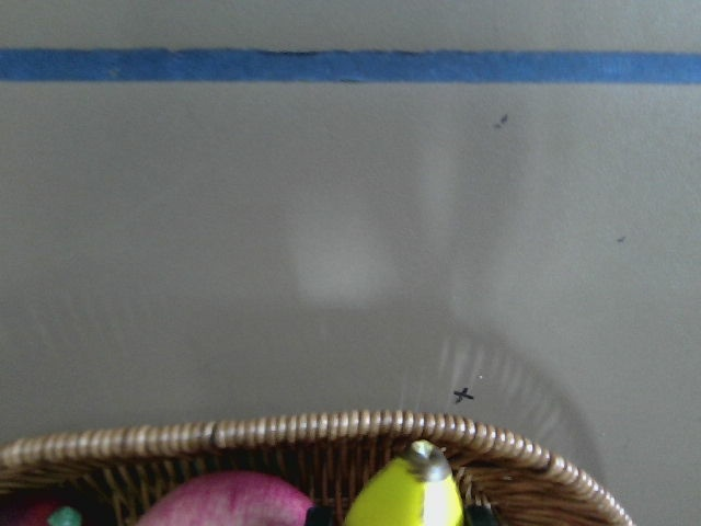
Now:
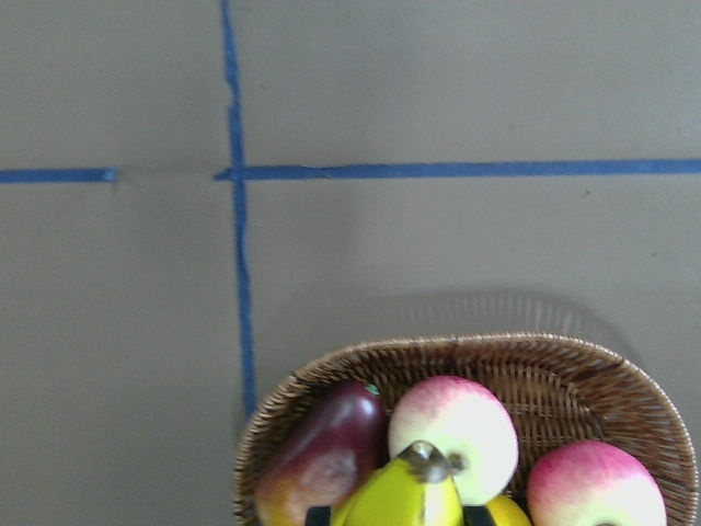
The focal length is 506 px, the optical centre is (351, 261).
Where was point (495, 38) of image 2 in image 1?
out of view
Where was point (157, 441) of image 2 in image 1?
out of view
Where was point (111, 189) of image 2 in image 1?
out of view
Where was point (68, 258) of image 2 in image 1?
out of view
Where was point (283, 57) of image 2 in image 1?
out of view
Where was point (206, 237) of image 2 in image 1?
out of view
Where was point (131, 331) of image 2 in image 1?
out of view
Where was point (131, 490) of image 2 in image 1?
out of view
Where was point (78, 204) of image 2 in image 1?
out of view
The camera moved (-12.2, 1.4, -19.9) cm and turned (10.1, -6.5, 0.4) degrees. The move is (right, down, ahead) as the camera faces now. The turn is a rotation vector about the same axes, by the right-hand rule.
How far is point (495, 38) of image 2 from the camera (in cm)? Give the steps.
Match in image 1: out of view, so can't triangulate
Depth by eye ≈ 36.4 cm
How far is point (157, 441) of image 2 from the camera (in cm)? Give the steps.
Match in image 1: out of view, so can't triangulate
Depth by eye ≈ 41.4 cm
